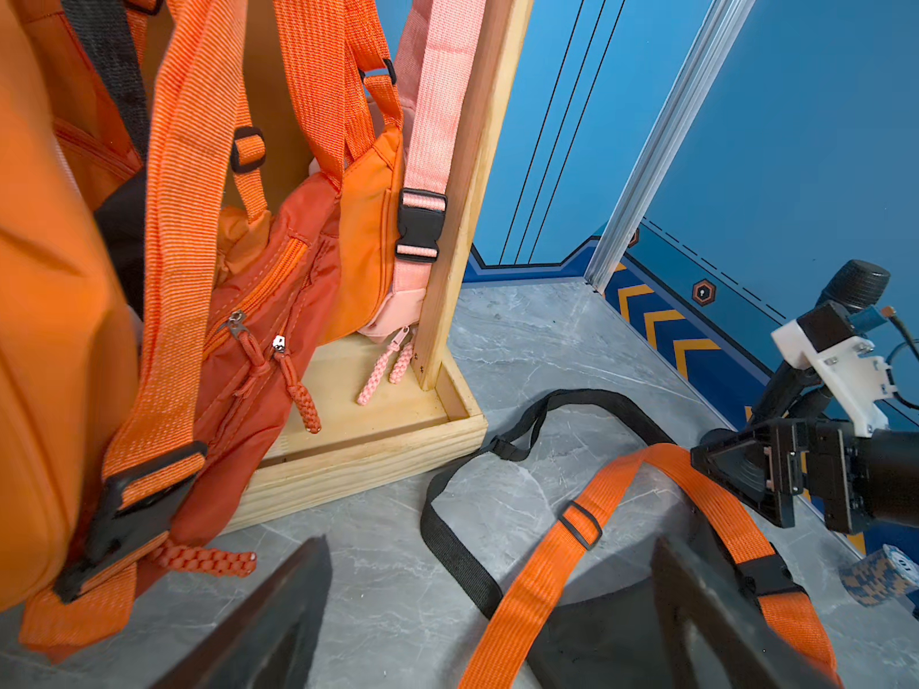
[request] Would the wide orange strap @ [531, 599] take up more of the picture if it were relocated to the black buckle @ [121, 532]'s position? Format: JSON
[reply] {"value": "yes"}
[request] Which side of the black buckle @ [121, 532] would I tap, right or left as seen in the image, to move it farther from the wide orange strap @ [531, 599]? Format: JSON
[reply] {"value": "right"}
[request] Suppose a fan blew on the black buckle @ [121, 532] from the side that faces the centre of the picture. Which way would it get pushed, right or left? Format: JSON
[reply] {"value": "left"}
